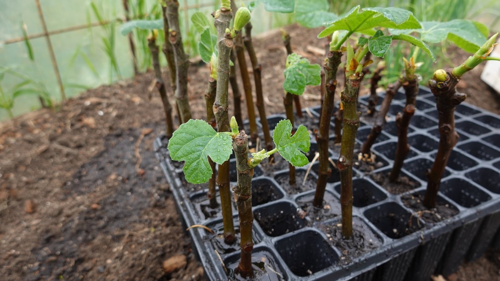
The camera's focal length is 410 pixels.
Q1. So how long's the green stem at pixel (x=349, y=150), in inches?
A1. roughly 4.3 in

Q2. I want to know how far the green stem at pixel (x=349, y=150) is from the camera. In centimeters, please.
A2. roughly 27.9 cm

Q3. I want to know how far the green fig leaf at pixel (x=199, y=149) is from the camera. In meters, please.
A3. roughly 0.225 m

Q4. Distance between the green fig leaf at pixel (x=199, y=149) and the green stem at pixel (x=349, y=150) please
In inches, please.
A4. roughly 4.3 in

